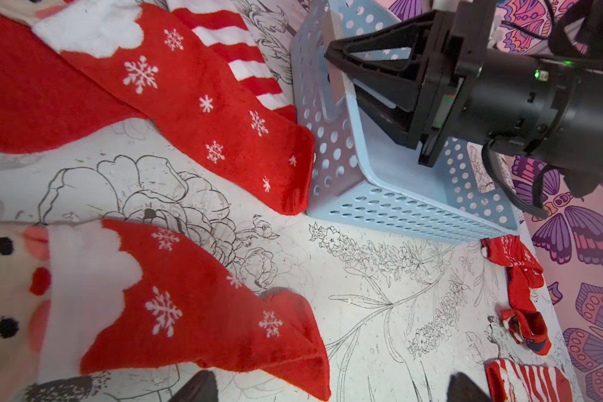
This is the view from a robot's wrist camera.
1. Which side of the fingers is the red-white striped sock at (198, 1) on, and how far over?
Left: 0.114 metres
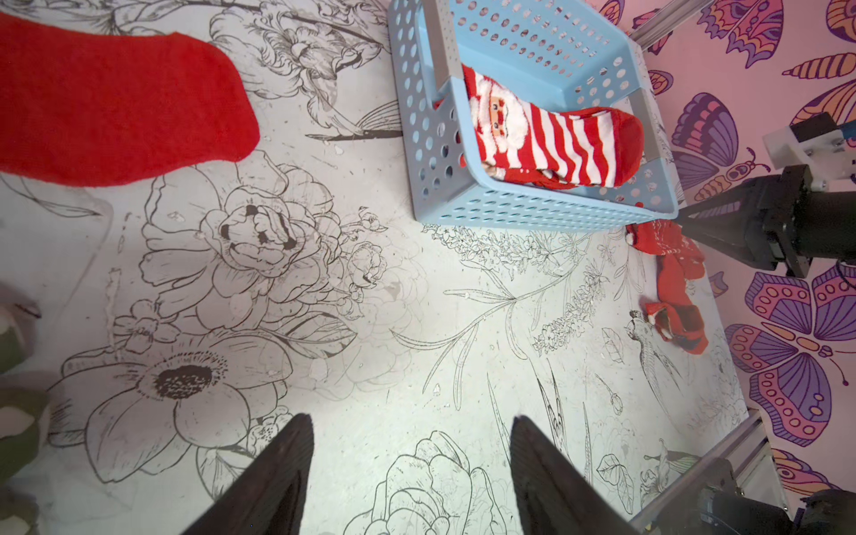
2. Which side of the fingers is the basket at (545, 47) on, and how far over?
Right: 0.147 metres
